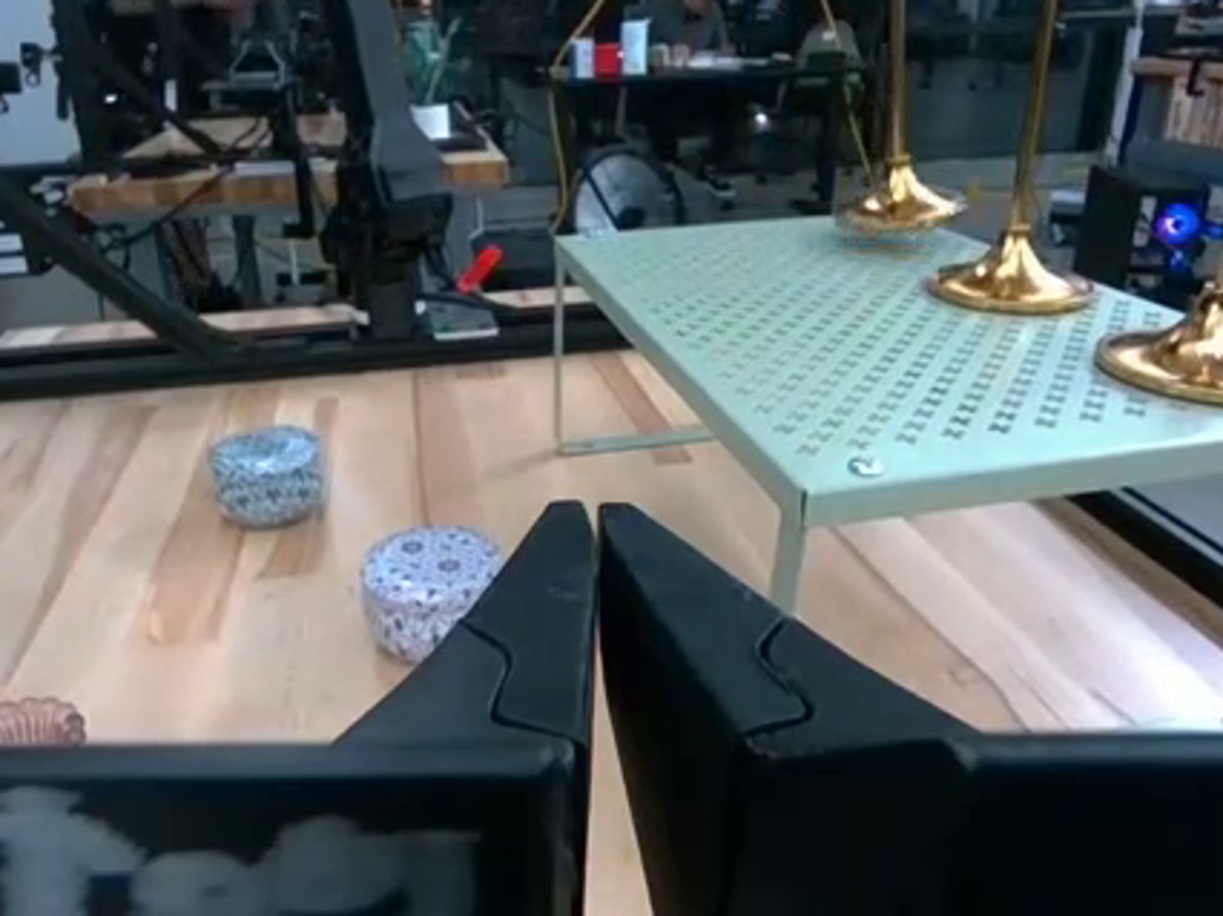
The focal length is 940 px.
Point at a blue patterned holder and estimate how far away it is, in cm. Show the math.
Position in the image: (268, 460)
Endpoints: (215, 488), (319, 468)
Apparent size = sqrt((319 - 215)^2 + (488 - 468)^2) = 106 px
Physical size: about 5.7 cm
Depth = focal length * physical size / apparent size = 940 * 5.7 / 106 = 50.5 cm
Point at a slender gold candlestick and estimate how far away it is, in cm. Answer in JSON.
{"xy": [1006, 282], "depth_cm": 40.1}
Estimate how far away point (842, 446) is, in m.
0.281
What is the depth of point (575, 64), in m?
3.842
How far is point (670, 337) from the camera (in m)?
0.382
